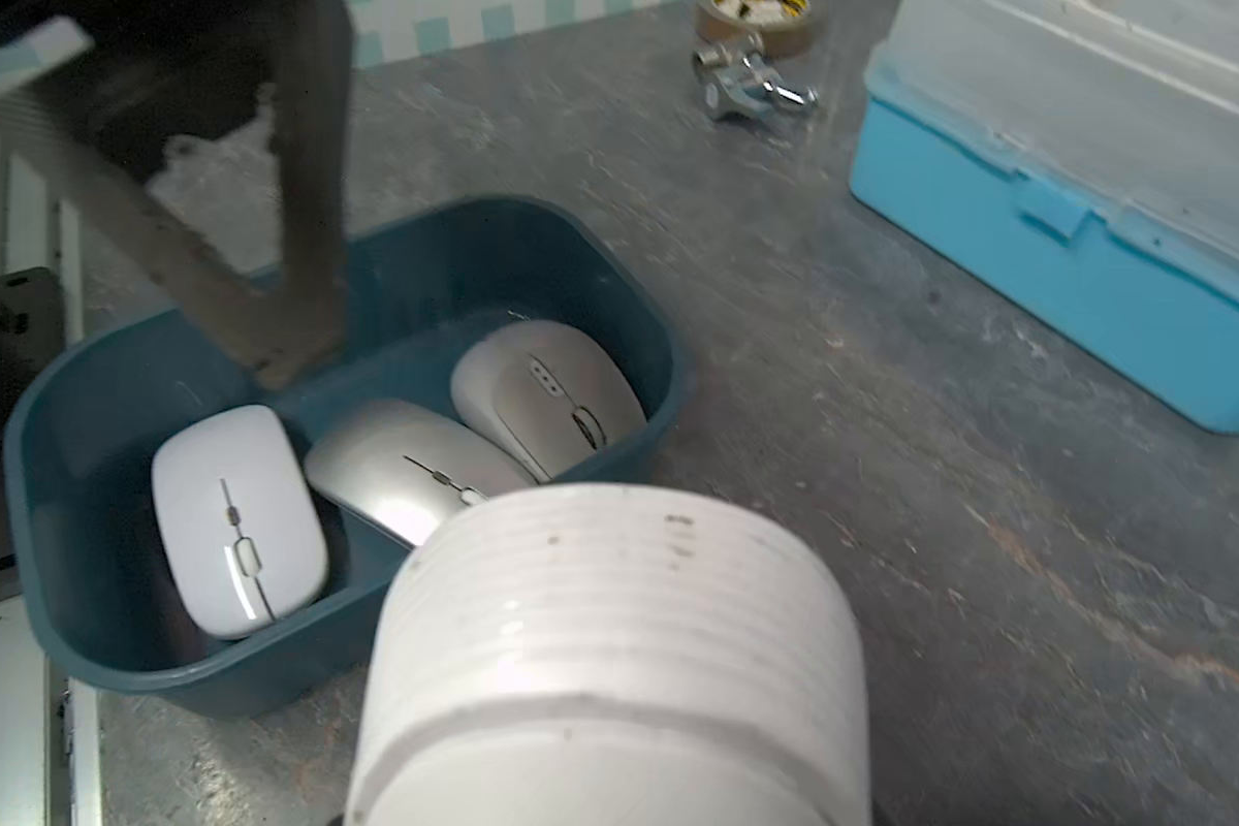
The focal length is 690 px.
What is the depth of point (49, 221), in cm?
43.1
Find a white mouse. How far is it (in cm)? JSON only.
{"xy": [231, 498], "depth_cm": 28.3}
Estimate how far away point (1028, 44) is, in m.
0.33
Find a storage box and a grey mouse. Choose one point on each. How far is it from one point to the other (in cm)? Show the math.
Storage box: pixel (1208, 162), depth ≈ 29.4 cm
Grey mouse: pixel (396, 464), depth ≈ 29.3 cm
Difference across the image ≈ 36.5 cm
Depth difference = 29.4 - 29.3 = 0.1 cm
Distance = sqrt(difference across the image^2 + depth difference^2) = sqrt(36.5^2 + 0.1^2) = 36.5 cm
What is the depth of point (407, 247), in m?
0.34
